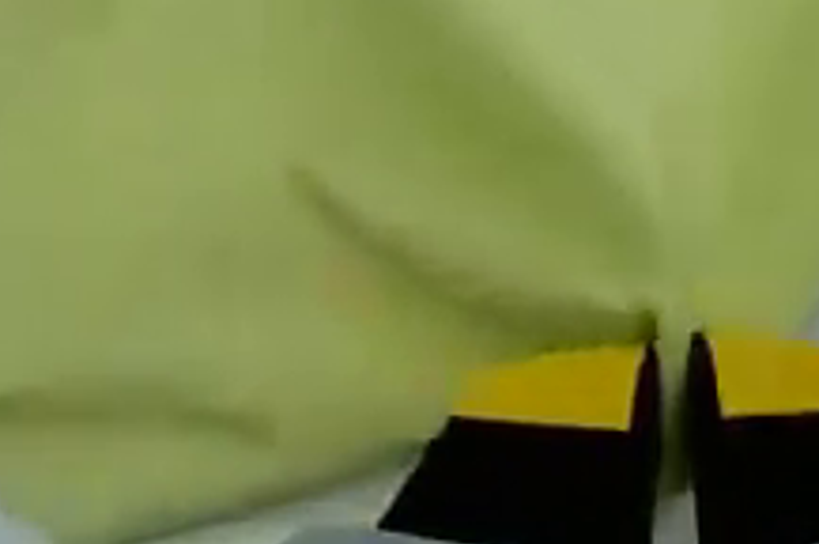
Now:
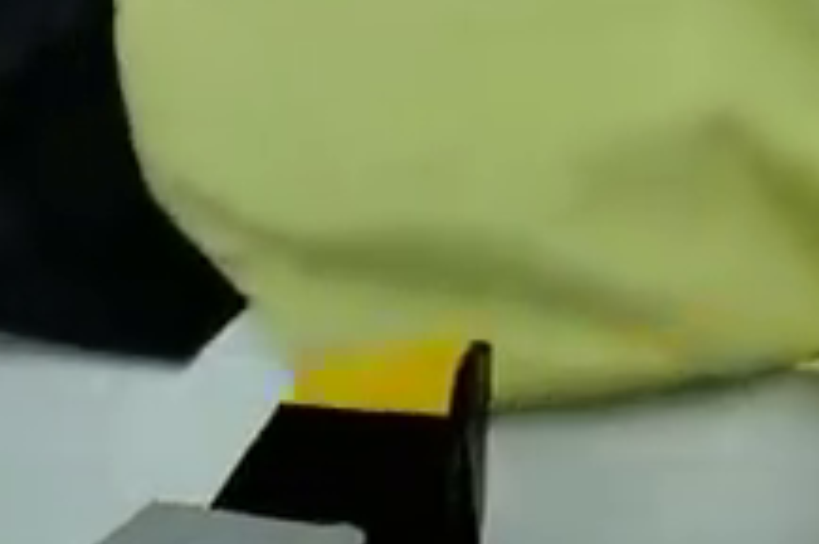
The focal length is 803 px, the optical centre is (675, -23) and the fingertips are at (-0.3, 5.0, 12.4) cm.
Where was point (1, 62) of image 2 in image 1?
out of view
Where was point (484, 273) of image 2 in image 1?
[129, 398]
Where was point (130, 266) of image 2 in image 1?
out of view
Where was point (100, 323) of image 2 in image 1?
out of view
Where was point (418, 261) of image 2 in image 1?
[68, 398]
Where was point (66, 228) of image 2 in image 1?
out of view
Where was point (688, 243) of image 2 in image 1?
[294, 333]
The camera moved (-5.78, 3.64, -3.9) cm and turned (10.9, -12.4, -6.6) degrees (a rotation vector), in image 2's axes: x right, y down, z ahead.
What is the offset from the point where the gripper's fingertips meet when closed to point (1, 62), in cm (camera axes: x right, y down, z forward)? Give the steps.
Same point in image 1: out of view, so can't triangulate
Depth by eye ≈ 16.0 cm
Right of the camera ≈ -18.3 cm
Down from the camera ≈ 2.3 cm
Offset = (right, down, depth) - fingertips = (-18.3, 2.3, 16.0) - (-0.3, 5.0, 12.4) = (-18.0, -2.7, 3.6) cm
Between the fingers? no
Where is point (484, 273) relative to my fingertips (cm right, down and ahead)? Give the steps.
Same point in image 1: (129, 398)
Lens distortion: too large to triangulate
Depth by eye ≈ 16.8 cm
Right of the camera ≈ -4.3 cm
Down from the camera ≈ 6.6 cm
Offset = (right, down, depth) - fingertips = (-4.3, 6.6, 16.8) - (-0.3, 5.0, 12.4) = (-4.0, 1.6, 4.4) cm
Between the fingers? no
